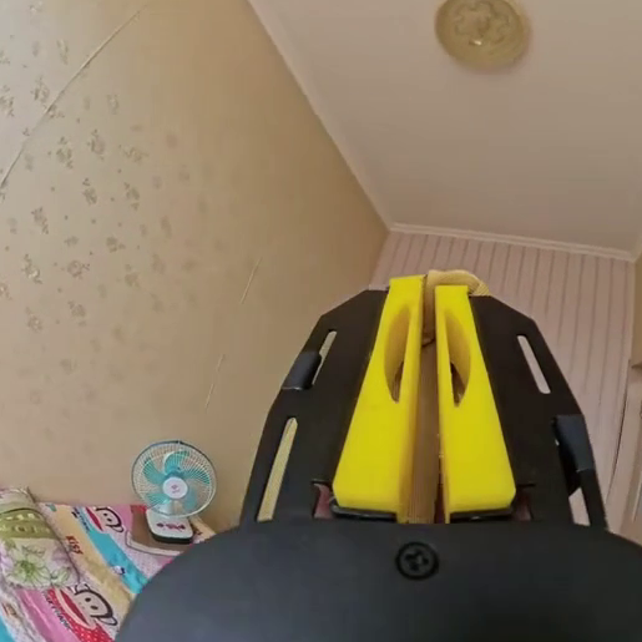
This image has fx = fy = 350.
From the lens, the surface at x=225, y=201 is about 179 cm away.
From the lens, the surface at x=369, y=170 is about 248 cm away.
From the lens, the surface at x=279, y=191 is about 206 cm away.
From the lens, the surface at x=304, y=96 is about 204 cm away.
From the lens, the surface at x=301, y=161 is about 214 cm away.
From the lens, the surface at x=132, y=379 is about 154 cm away.
